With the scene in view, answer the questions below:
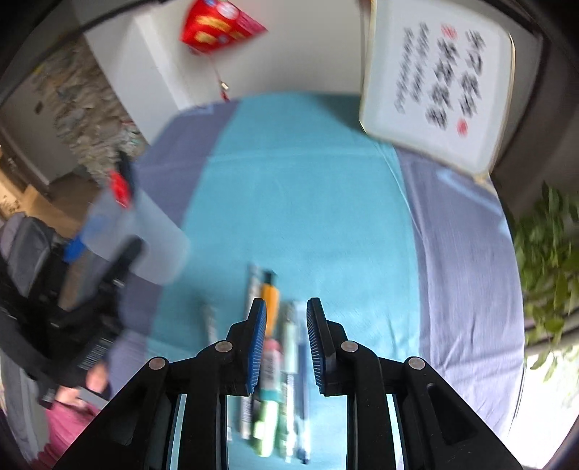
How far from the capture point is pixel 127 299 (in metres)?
0.210

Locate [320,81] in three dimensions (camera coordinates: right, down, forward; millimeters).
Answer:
(88, -445, 472)

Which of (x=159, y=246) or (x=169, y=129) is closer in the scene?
(x=159, y=246)

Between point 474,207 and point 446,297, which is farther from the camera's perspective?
point 474,207

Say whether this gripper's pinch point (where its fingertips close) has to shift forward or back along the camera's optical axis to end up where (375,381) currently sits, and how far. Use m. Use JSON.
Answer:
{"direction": "back", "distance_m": 0.071}

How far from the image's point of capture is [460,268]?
0.564 ft

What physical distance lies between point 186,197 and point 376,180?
0.232 metres

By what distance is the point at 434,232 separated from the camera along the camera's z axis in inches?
7.60

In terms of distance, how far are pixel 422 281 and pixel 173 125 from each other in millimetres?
497

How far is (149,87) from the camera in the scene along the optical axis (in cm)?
45.4

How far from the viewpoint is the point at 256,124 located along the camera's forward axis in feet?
1.019

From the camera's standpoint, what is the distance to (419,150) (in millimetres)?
234

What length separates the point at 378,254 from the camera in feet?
0.636

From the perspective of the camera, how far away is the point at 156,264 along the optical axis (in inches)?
7.37

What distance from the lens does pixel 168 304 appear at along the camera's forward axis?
201 mm

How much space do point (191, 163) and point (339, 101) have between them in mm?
264

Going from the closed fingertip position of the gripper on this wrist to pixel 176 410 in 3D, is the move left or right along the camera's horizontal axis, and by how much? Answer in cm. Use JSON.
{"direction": "left", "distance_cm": 3.9}

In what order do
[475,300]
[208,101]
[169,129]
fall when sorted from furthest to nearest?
[208,101] > [169,129] > [475,300]

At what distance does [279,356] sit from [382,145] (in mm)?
270

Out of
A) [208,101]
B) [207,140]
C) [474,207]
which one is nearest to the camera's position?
[474,207]

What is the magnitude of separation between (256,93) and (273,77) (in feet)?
0.251

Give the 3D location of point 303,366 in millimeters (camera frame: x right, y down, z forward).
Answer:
(12, 95, 159)

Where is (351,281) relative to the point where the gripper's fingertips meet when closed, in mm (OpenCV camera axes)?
(54, -6, 58)

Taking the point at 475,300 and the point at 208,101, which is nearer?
the point at 475,300

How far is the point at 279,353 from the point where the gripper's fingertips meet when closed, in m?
0.050

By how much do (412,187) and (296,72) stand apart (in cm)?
47.8

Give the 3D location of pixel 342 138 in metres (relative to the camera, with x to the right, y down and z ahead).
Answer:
(0.073, -0.146, 0.267)
